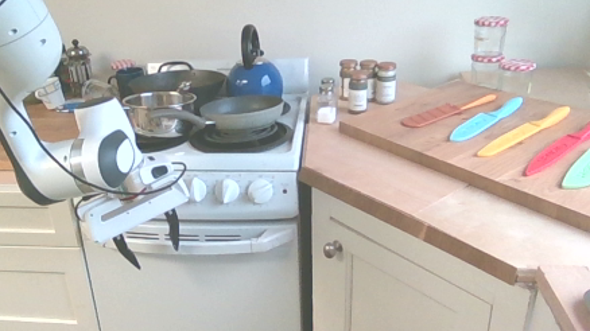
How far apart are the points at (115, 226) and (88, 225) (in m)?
0.049
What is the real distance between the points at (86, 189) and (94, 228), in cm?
15.3
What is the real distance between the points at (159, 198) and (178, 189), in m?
0.040
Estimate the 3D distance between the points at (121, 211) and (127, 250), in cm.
8.8
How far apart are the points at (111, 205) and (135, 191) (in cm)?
5.6
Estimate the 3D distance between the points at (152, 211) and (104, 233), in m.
0.097
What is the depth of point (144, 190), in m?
0.972
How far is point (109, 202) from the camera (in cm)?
95.7
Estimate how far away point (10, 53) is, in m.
0.662
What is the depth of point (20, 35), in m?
0.652
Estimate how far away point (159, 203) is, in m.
1.000
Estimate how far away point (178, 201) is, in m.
1.015
